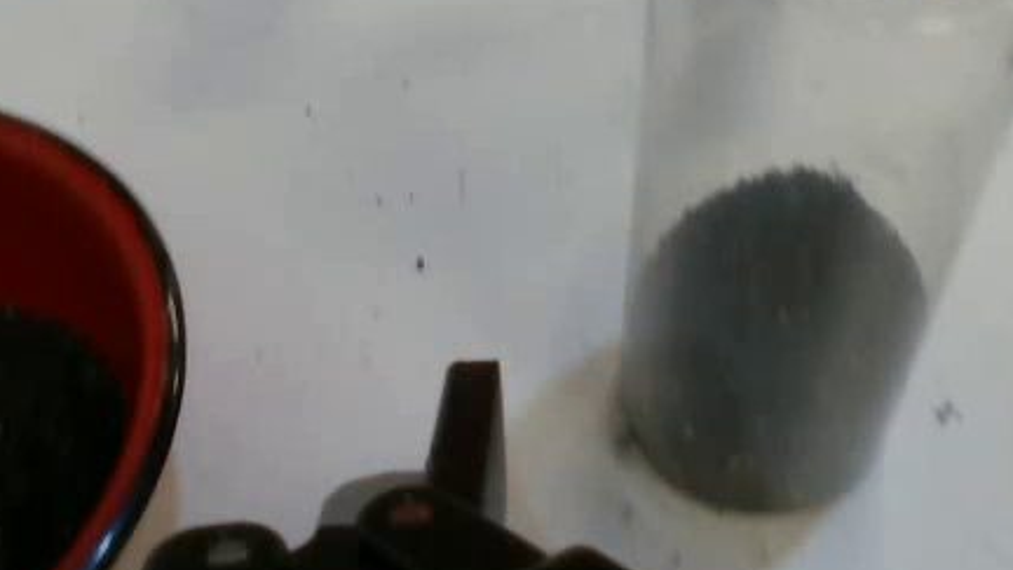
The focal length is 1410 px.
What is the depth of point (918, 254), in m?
0.245
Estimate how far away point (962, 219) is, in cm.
24.9
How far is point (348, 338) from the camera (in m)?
0.353
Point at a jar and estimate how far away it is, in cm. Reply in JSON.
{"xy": [845, 26], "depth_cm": 19.9}
